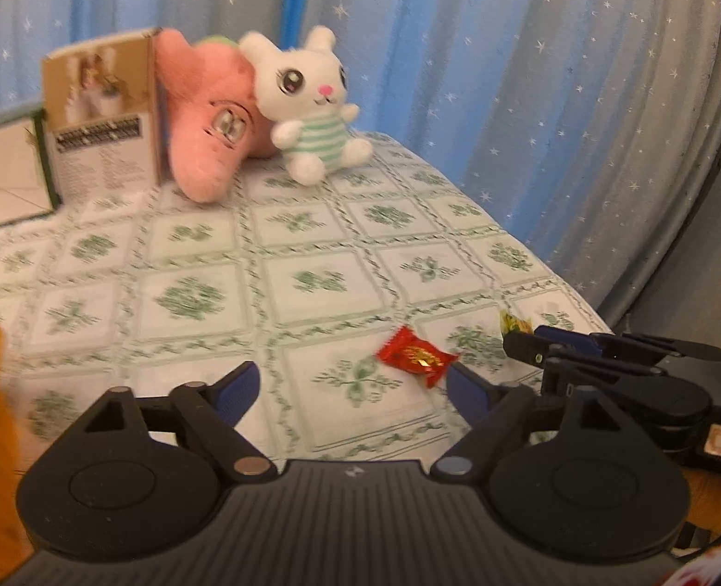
farther one between point (207, 365) and point (552, 97) ... Point (552, 97).
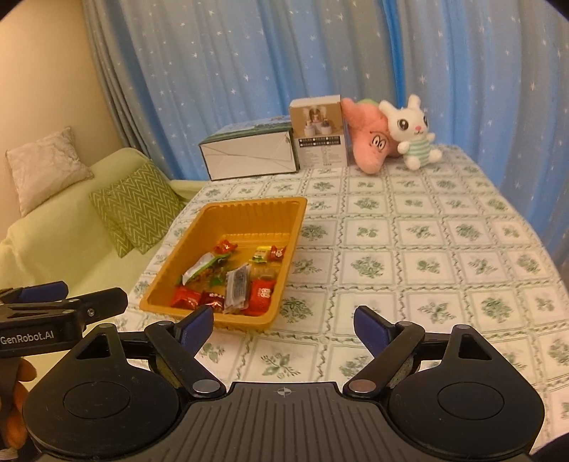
farther one between point (110, 160) and point (337, 236) ... Point (110, 160).
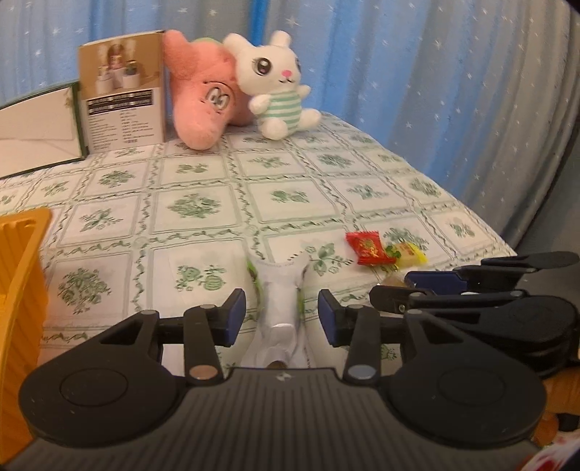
farther one between point (201, 290) and point (126, 217) ... Point (126, 217).
